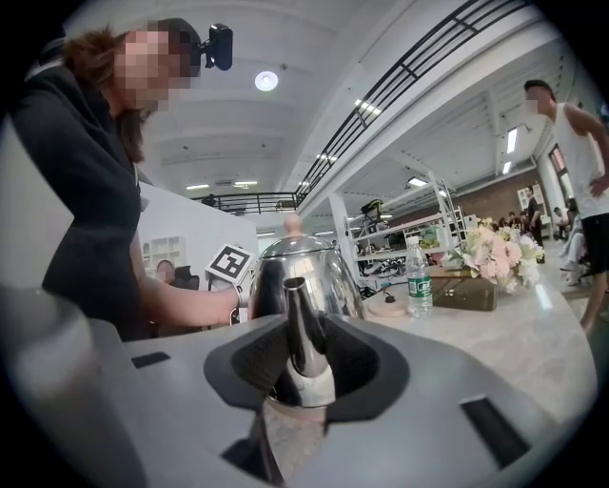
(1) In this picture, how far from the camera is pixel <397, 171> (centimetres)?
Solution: 298 centimetres
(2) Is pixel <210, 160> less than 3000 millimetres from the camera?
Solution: no
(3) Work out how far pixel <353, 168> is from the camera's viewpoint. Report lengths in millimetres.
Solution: 2510 millimetres
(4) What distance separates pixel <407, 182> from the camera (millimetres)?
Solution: 2924 millimetres
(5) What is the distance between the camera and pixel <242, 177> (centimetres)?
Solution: 668 centimetres
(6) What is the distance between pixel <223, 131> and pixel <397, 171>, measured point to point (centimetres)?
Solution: 569 centimetres
